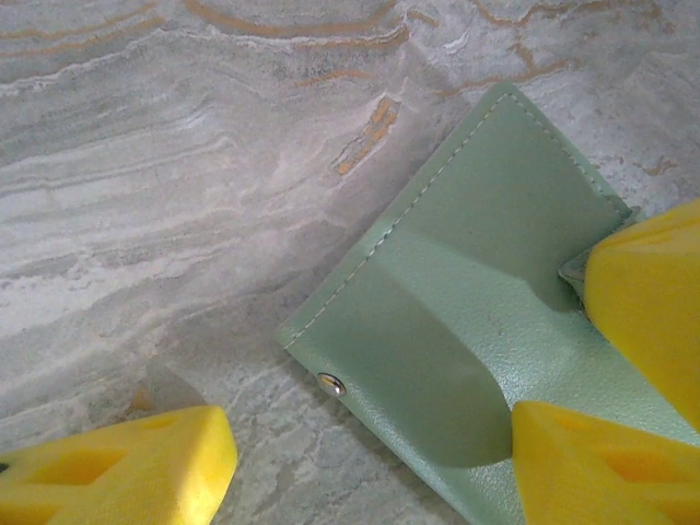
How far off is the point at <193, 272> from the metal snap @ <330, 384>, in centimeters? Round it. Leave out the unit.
4

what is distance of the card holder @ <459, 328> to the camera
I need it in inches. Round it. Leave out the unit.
4

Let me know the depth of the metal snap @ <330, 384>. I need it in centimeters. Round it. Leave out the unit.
9

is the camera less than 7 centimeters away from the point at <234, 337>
no

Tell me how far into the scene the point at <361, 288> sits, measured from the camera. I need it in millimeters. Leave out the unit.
93

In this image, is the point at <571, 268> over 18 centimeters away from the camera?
no

